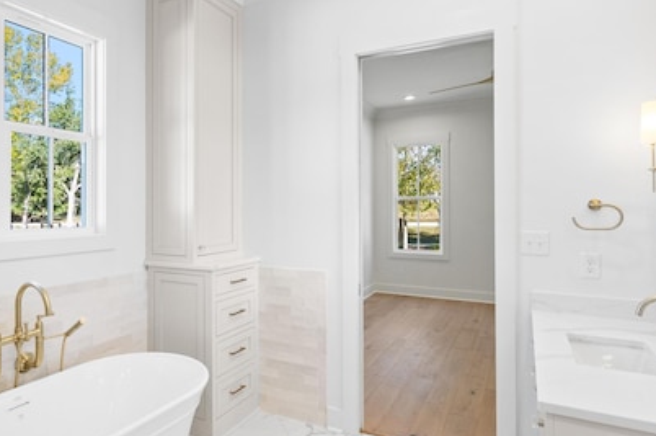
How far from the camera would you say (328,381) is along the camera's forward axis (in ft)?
9.13

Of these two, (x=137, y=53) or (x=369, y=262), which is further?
(x=369, y=262)

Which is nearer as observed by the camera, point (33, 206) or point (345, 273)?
point (33, 206)

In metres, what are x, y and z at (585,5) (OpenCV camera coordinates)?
(1.16, -0.98, 2.28)

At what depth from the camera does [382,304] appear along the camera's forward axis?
20.4ft

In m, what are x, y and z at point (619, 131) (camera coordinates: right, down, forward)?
(1.28, -0.39, 2.24)

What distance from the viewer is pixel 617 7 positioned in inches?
88.2

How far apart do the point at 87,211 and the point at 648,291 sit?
9.01ft

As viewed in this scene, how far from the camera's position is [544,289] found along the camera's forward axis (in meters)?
2.35

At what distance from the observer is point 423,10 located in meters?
2.58

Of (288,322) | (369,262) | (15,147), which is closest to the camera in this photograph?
(15,147)

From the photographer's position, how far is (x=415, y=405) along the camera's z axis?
3133 mm

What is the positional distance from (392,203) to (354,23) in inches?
167

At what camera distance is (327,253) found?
2.79 metres

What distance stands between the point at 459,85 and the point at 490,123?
0.95 m

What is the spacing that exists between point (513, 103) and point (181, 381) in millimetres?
2103

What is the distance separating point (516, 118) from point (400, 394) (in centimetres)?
200

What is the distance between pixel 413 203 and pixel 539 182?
4397 mm

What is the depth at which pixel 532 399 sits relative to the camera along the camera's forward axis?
7.76ft

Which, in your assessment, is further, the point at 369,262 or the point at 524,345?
the point at 369,262

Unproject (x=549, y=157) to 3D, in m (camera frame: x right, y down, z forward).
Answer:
(1.03, -0.29, 2.34)

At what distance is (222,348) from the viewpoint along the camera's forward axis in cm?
260

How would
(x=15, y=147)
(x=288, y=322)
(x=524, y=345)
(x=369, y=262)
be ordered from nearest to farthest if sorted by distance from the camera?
(x=15, y=147) < (x=524, y=345) < (x=288, y=322) < (x=369, y=262)
